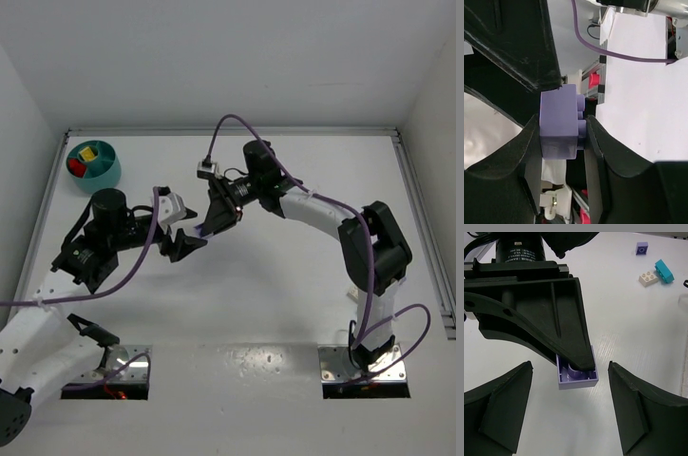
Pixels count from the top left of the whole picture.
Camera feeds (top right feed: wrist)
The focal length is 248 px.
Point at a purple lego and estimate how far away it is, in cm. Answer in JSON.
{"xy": [559, 124], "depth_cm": 12.0}
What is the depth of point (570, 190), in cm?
105.2
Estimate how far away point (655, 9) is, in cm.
41.3
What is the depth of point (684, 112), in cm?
42.6
